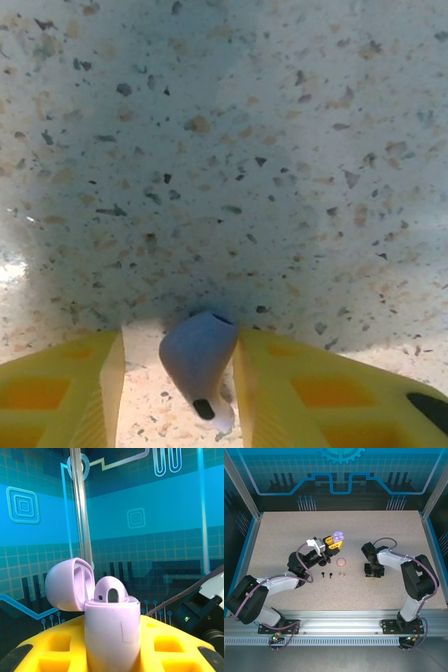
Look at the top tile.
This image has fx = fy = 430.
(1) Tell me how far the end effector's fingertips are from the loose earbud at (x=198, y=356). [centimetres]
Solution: 0.9
